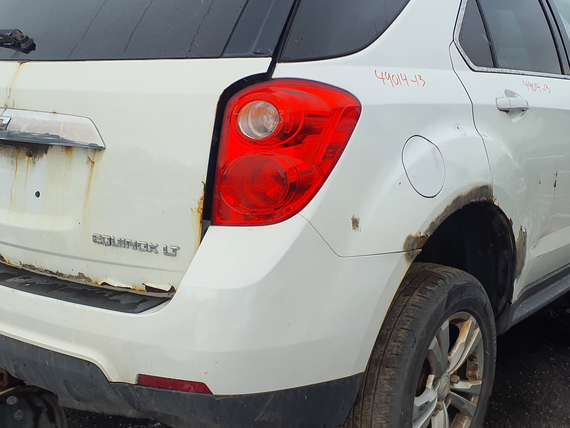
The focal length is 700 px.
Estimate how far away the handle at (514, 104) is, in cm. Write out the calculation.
Endpoints: (496, 104), (528, 104)
Actual size ≈ 10.0 cm
Apparent size = 528 − 496 = 32 px
Distance = focal length × actual size ÷ apparent size = 700 × 10.0 ÷ 32 = 218.8 cm
